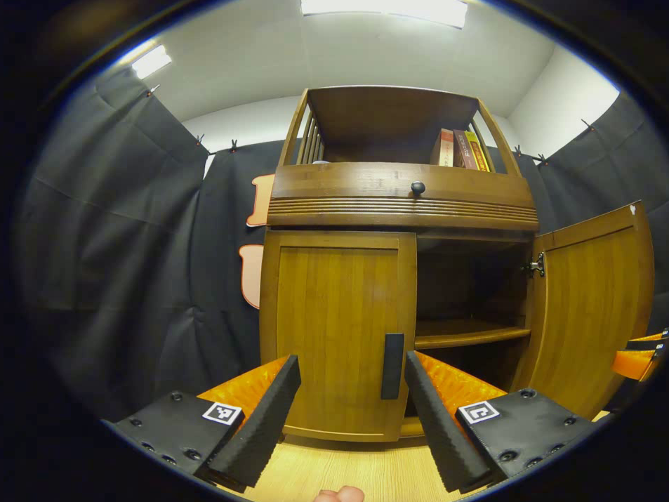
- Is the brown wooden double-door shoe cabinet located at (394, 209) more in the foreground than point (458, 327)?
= Yes
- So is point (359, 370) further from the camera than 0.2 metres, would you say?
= Yes
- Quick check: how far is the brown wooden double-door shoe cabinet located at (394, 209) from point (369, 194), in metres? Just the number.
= 0.055
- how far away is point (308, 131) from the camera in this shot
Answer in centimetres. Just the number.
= 62.7
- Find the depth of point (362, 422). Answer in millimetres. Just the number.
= 322
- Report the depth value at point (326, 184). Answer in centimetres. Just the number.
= 40.5
